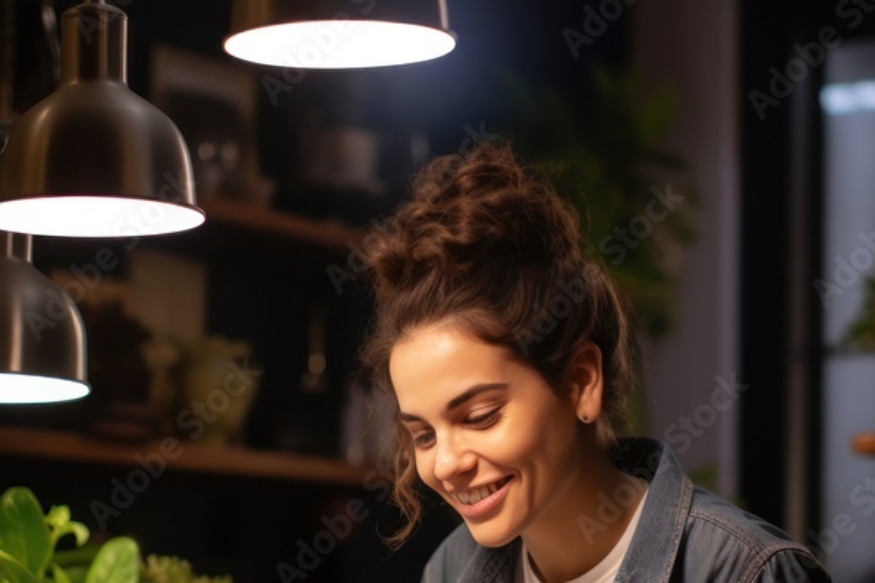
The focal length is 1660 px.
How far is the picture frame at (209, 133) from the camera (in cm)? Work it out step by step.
Edge pixels: (180, 49), (205, 198)
Physical size ≈ 36.3 cm
Size in the image = √((205 - 180)² + (198 - 49)²) = 151 px
Depth = focal length · physical size / size in the image = 1660 · 36.3 / 151 = 399.1 cm
